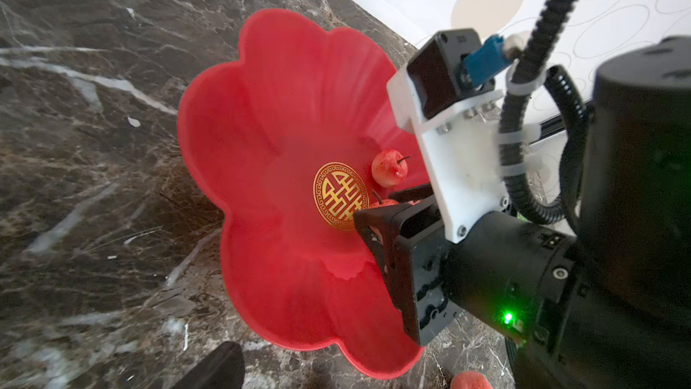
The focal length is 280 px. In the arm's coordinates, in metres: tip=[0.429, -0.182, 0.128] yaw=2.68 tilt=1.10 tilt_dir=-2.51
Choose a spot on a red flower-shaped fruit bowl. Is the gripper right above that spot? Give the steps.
Red flower-shaped fruit bowl: at (288, 121)
Going straight down, the gripper lands at: (292, 352)
Error right in the picture ≈ -0.006 m
Error up in the picture ≈ 0.153 m
Picture right, in the arm's axes = (cos(yaw), sin(yaw)) = (cos(2.68), sin(2.68)) = (-0.895, 0.445)
Picture up, in the arm's axes = (-sin(yaw), cos(yaw)) = (-0.445, -0.895)
Move = error right × picture right + error up × picture up = -0.006 × (-0.895, 0.445) + 0.153 × (-0.445, -0.895) = (-0.063, -0.140) m
Goal = tip + move = (0.429, -0.182) + (-0.063, -0.140) = (0.366, -0.322) m
Length of the move = √((-0.063)² + (-0.140)²) = 0.154 m
Lined up (within 0.02 m)? 0.154 ≥ 0.02, so no
